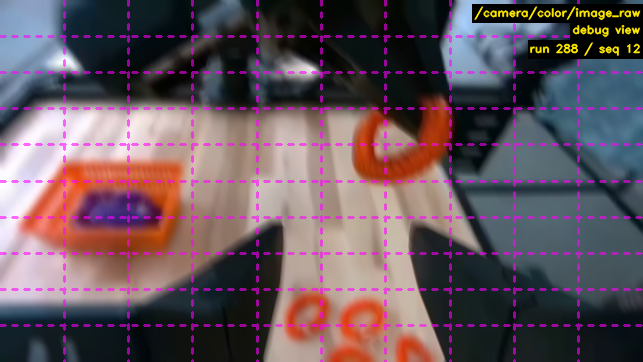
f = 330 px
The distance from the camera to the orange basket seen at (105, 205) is 15.8 inches.
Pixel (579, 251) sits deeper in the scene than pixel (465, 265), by 61.5 inches.
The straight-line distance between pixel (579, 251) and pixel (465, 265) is 80.2 inches.
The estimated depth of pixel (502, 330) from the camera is 2.5 inches.
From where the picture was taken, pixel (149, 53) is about 4.0 inches away.
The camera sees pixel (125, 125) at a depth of 22.7 inches.
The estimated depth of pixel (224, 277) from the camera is 2.6 inches.
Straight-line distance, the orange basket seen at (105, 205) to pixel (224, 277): 16.4 inches.
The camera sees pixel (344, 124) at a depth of 25.2 inches.
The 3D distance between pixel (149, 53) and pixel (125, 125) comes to 22.2 inches.
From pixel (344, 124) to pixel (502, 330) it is 23.5 inches.
